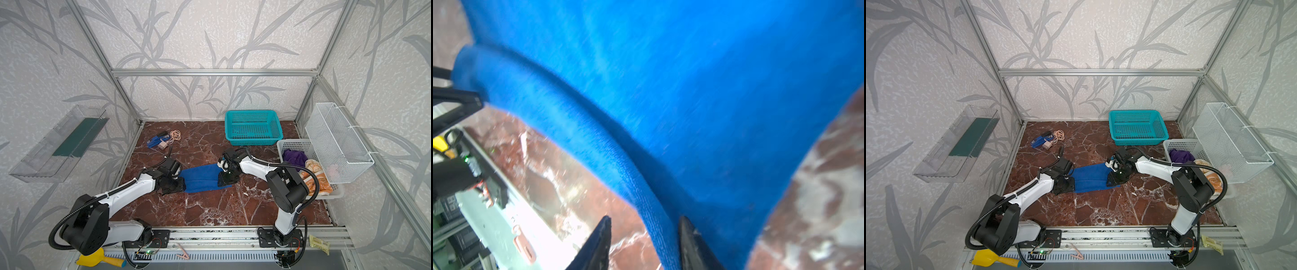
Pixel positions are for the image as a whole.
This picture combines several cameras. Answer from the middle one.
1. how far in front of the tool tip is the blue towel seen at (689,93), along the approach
2.2 centimetres
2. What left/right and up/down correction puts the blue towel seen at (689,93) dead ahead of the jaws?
2.7 centimetres right / 6.9 centimetres up
